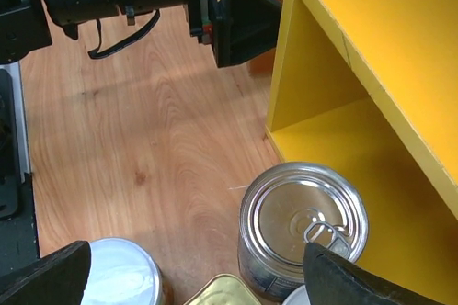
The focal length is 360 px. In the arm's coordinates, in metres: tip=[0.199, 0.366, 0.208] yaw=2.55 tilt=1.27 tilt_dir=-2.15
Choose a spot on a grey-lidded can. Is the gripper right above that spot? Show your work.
Grey-lidded can: pixel (298, 204)
Spot straight below the gripper: (208, 300)
Gap right in the image: about 0.064 m
Gap up in the image: about 0.055 m
Image right, in the arm's axes = (cos(yaw), sin(yaw)) = (cos(2.55), sin(2.55)) = (-0.830, 0.558)
Image up, in the arm's axes = (-sin(yaw), cos(yaw)) = (-0.558, -0.830)
Move = gap right * image right + gap up * image up = 0.064 * (-0.830, 0.558) + 0.055 * (-0.558, -0.830) = (-0.084, -0.010) m
New position = tip + move = (0.199, 0.366) + (-0.084, -0.010) = (0.115, 0.356) m
Distance to move = sqrt((-0.084)^2 + (-0.010)^2) = 0.085 m
Lined up (within 0.02 m)? 0.085 >= 0.02, so no
